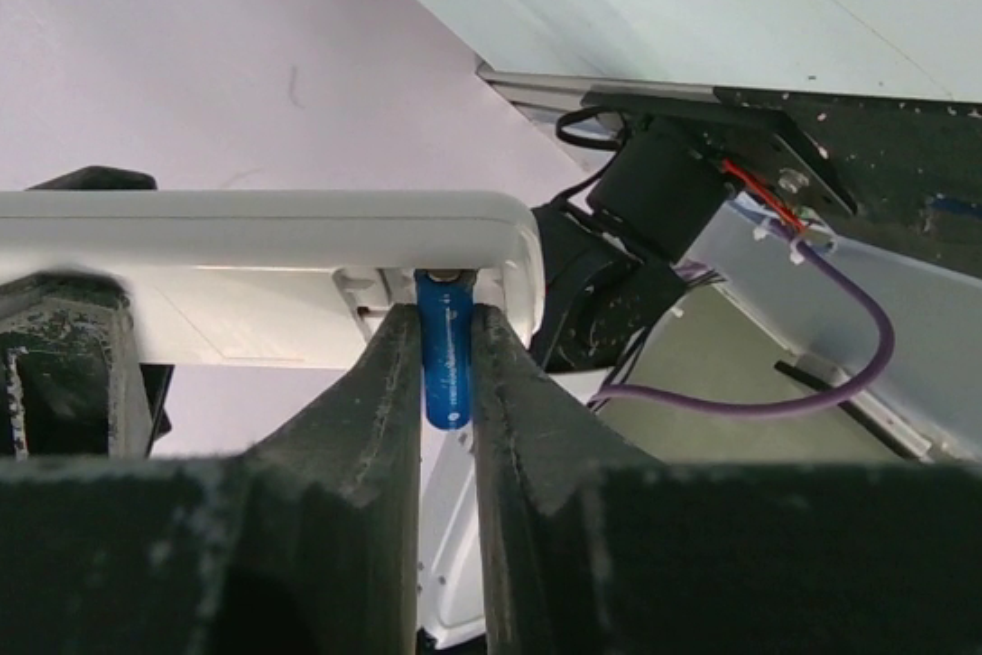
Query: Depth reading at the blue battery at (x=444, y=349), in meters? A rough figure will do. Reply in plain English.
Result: Depth: 0.13 m.
